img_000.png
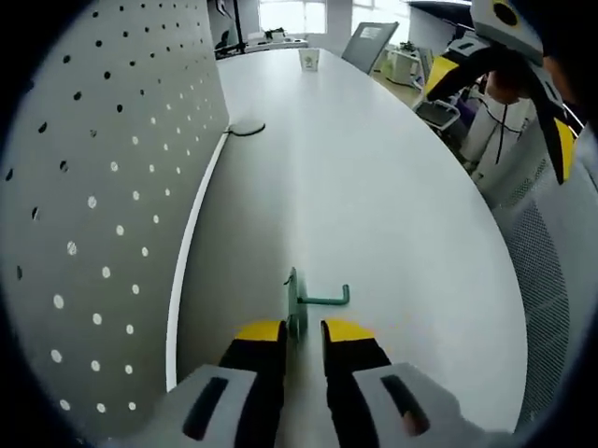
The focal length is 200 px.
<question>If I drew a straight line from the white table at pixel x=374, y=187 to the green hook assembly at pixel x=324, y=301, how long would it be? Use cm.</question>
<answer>About 12.5 centimeters</answer>
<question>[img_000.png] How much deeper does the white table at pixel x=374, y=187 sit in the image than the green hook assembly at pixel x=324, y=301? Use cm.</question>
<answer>About 6.2 centimeters</answer>
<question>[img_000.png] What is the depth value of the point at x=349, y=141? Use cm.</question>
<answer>About 23.5 centimeters</answer>
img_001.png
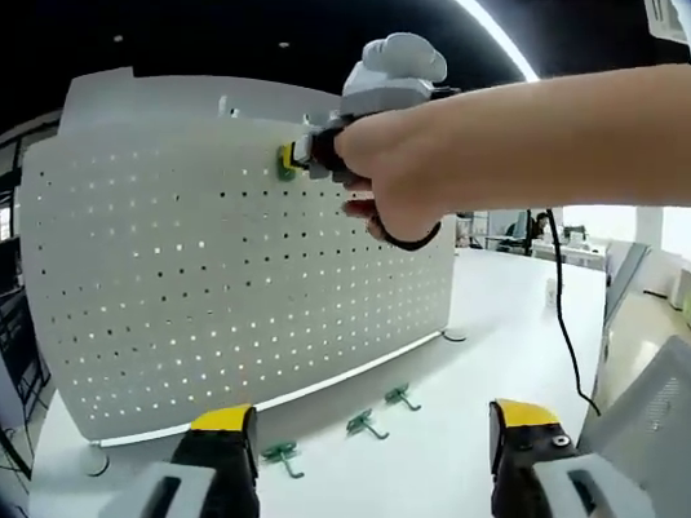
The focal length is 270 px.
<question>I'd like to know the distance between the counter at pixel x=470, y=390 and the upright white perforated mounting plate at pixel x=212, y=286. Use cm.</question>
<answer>About 39.1 centimeters</answer>
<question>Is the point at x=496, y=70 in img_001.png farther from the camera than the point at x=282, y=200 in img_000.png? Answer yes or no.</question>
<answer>Yes</answer>
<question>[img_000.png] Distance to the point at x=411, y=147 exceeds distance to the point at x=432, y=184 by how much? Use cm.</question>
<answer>About 4.2 centimeters</answer>
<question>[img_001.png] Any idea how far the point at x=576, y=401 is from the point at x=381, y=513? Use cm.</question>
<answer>About 34.6 centimeters</answer>
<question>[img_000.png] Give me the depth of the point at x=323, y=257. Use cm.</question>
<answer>About 14.9 centimeters</answer>
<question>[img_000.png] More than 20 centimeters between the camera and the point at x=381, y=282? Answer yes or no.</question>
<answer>No</answer>
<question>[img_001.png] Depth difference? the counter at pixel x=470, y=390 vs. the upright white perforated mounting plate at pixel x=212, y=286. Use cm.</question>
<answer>About 7.5 centimeters</answer>
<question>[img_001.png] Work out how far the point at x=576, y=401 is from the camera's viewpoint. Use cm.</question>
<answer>About 26.7 centimeters</answer>
